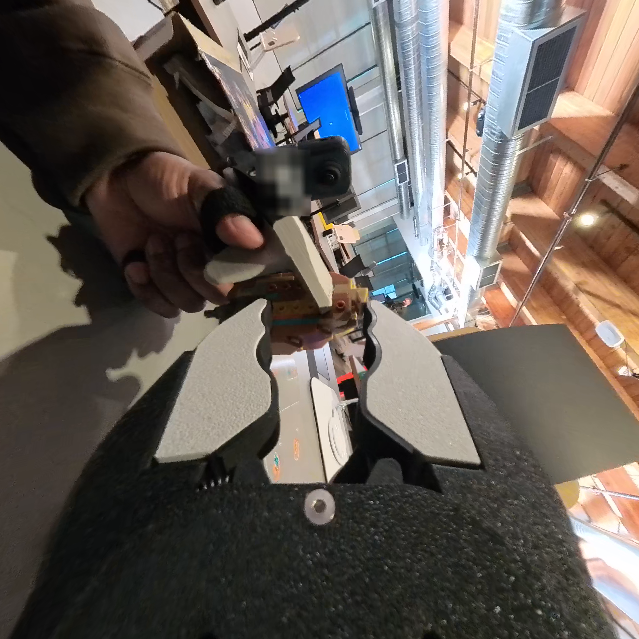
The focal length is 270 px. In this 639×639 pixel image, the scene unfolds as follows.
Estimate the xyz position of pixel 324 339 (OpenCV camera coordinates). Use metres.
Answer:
(0.003, 0.011, 0.145)

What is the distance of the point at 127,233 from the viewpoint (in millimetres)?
181

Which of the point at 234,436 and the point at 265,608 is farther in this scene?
the point at 234,436

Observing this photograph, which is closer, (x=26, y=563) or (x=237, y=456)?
(x=237, y=456)

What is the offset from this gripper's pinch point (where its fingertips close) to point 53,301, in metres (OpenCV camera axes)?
(-0.154, -0.002, 0.011)

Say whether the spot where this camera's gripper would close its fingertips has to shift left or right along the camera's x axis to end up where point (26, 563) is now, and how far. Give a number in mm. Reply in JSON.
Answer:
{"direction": "left", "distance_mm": 122}

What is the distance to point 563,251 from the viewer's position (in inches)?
127.25

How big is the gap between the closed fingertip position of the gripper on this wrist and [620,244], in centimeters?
410.5

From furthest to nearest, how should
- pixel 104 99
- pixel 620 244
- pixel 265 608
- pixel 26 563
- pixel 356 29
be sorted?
pixel 356 29 > pixel 620 244 > pixel 104 99 > pixel 26 563 > pixel 265 608

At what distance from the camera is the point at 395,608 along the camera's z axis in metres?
0.039

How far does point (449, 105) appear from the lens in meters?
4.422

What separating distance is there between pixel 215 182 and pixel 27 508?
185 mm

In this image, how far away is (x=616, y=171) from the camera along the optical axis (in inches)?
84.25

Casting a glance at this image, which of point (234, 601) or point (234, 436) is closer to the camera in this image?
point (234, 601)

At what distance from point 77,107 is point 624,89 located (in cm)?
379.5

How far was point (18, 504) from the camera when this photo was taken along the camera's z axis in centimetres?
11.6

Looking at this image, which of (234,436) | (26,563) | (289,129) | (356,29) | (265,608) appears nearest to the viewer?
(265,608)

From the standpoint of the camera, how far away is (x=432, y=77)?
392.2cm

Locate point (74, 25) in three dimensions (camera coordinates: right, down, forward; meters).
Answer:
(-0.141, -0.170, 0.154)

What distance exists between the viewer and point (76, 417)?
147 mm

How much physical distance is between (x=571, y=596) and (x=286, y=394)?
0.333 m

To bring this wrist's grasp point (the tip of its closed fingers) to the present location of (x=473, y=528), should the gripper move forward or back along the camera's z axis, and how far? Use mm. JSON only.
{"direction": "back", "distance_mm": 97}

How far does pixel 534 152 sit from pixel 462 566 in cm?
478.6

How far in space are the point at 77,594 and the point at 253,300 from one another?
125mm

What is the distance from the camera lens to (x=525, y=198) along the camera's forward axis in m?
3.693

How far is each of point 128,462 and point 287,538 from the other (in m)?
0.040

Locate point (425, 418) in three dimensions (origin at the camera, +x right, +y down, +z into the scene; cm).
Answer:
(2.8, 2.6, 7.2)
